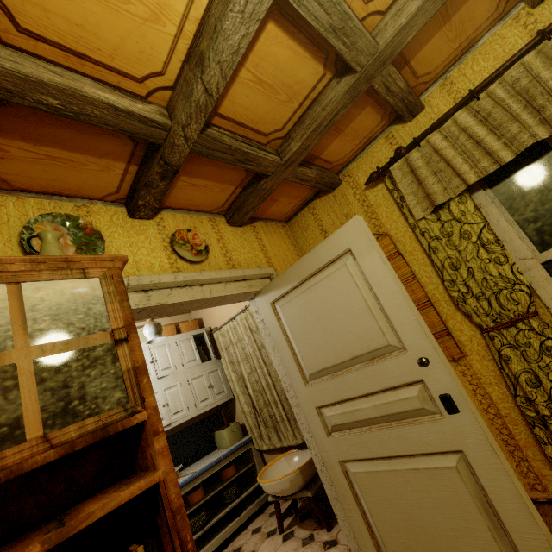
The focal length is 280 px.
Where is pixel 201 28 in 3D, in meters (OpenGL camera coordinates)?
(-0.32, 1.08, -1.20)

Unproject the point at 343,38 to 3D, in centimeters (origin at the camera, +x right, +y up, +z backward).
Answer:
(34, 119, -139)

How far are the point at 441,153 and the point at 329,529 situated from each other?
3296 millimetres

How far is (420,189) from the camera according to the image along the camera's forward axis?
6.73ft

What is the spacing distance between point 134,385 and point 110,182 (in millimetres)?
1328

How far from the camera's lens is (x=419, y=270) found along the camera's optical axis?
2.27 meters

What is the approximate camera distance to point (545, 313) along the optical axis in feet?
5.82

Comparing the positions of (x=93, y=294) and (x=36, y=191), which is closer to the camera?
(x=93, y=294)

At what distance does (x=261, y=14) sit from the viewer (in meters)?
1.14

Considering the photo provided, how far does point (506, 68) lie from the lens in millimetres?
1726

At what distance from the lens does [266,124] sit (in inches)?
71.7

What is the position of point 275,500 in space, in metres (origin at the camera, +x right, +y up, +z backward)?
(0.00, -2.30, -2.82)

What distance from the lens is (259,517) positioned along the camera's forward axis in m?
3.33

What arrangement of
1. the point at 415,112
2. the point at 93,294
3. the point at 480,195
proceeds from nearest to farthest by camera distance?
the point at 93,294 → the point at 480,195 → the point at 415,112

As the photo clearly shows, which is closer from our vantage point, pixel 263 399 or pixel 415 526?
pixel 415 526

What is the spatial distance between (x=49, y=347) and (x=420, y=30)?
8.10 ft

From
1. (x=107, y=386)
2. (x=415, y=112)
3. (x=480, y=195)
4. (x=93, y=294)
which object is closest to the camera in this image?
(x=107, y=386)

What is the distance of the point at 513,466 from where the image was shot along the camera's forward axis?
1939mm

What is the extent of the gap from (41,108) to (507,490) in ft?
8.68

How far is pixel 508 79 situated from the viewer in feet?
5.57

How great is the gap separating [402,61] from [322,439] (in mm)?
2636

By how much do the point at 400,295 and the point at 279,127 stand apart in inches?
53.4
